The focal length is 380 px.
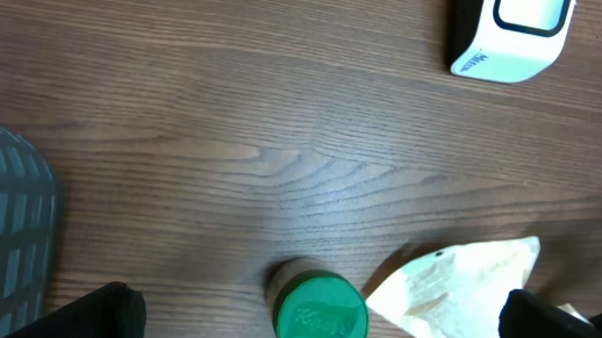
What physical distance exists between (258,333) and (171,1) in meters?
0.306

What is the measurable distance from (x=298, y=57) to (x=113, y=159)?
187 mm

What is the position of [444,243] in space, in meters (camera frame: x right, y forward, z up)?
(0.142, 0.365, -0.074)

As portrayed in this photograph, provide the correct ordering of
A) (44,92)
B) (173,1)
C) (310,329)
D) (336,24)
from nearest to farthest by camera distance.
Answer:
1. (310,329)
2. (44,92)
3. (173,1)
4. (336,24)

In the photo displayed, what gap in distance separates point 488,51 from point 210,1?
25.6cm

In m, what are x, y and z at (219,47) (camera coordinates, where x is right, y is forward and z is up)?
(-0.074, 0.348, 0.111)

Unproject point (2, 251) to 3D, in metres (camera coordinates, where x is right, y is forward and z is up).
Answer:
(-0.161, 0.209, -0.045)

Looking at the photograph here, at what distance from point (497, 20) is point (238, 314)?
0.342 m

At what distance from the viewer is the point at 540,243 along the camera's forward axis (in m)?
0.383

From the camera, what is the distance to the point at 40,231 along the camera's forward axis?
0.259 meters

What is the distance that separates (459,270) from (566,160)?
17.9cm

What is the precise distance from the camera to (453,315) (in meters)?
0.346

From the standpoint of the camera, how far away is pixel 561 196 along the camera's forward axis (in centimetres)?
39.1

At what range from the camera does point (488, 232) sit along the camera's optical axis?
1.227ft

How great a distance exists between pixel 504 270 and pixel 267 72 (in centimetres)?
30.0

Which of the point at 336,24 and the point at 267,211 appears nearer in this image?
the point at 267,211

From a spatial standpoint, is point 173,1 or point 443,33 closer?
point 173,1

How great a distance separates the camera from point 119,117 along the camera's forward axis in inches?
12.95

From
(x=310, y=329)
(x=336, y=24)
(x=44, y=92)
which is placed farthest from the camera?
(x=336, y=24)

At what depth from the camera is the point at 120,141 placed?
1.074ft

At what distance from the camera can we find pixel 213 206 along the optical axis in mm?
334

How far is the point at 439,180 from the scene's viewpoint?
37.0cm
